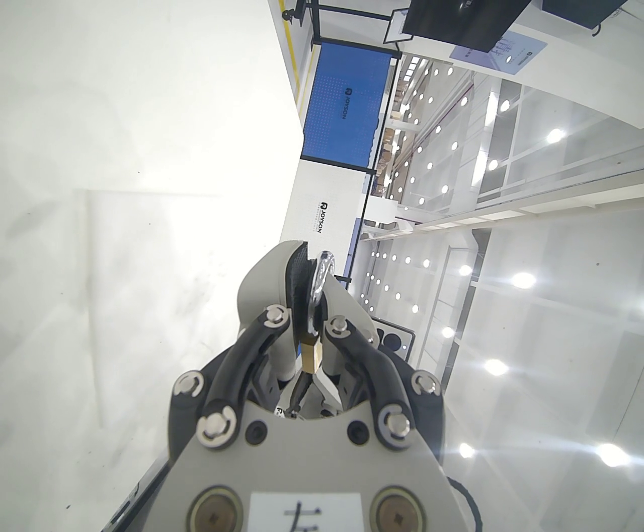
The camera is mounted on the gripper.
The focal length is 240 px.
The surface at (241,191) has a depth from the camera of 0.3 m.
Measured from the camera, the surface at (536,460) is 4.3 m away.
Along the camera's viewing axis, the surface at (365,52) is 2.9 m out.
Relative to the camera, the surface at (336,126) sits at a depth of 3.0 m.
The range from the camera to the surface at (510,480) is 4.7 m.
The surface at (422,115) sits 7.4 m from the camera.
